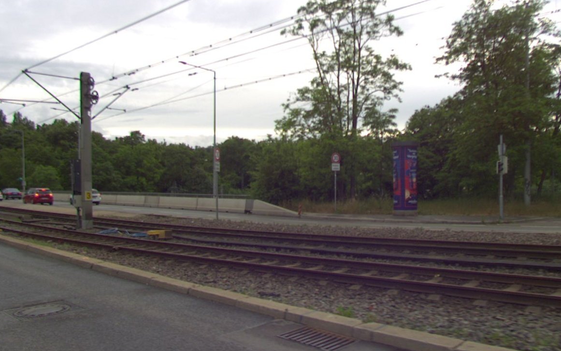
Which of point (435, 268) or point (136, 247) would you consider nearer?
point (435, 268)

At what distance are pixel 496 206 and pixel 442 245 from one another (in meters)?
21.7

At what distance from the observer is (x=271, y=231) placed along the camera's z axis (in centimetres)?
1707

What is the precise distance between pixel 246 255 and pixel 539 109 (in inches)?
869

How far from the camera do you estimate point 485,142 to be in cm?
2966

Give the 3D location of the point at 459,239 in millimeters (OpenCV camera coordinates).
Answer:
(4877, 1683, 12823)

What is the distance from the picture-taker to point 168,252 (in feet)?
42.8

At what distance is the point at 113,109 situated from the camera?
2207 cm

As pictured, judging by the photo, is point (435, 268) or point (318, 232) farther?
point (318, 232)

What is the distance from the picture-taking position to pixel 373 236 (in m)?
14.6

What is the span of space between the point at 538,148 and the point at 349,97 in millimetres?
13359

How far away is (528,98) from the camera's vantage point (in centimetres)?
2702

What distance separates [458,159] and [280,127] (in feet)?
42.2

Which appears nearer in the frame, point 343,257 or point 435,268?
point 435,268

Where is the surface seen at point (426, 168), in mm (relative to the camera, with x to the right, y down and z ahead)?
(11737, -574, 38069)

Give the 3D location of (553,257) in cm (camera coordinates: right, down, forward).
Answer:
(538, 156, 914)

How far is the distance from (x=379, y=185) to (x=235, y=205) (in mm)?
11555

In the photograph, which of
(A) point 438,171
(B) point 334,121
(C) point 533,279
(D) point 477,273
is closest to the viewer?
(C) point 533,279

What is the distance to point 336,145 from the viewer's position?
29874mm

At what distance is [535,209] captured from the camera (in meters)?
28.8

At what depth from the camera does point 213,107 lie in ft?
127

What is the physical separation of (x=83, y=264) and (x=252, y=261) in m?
3.50

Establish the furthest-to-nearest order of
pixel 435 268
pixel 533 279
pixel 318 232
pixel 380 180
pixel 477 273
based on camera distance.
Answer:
pixel 380 180 → pixel 318 232 → pixel 435 268 → pixel 477 273 → pixel 533 279
